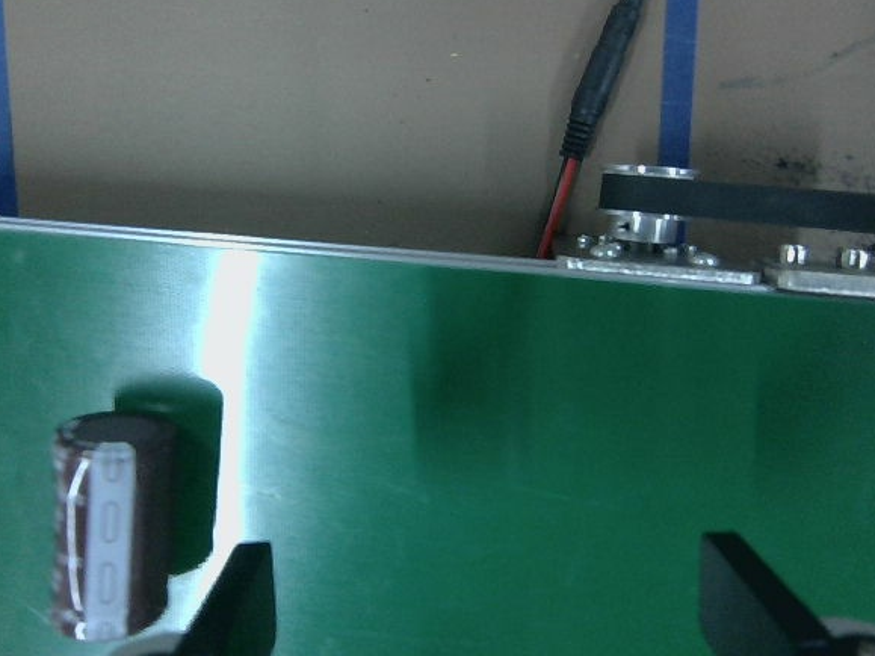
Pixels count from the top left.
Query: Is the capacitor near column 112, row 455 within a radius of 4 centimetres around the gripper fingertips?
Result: No
